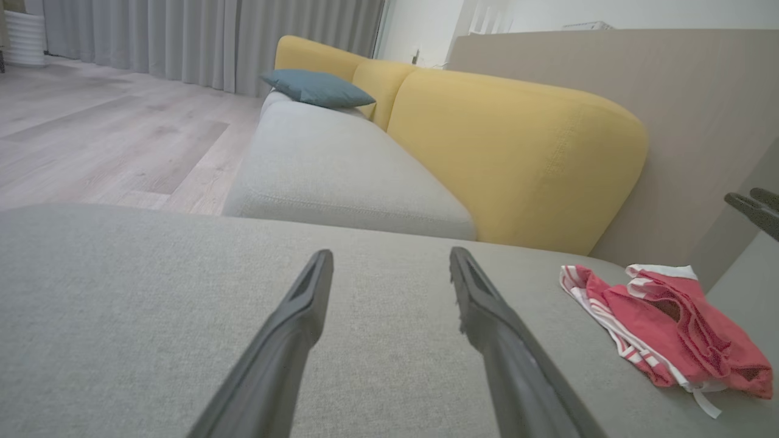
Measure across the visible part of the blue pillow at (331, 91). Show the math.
True size ≈ 63.9 cm
Opposite edges: (261, 78), (374, 99)
Size in pixels = sqrt((374 - 261)^2 + (99 - 78)^2) = 115 px
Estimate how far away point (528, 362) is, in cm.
6.1
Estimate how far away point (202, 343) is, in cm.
21.1
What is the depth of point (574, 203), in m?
0.670
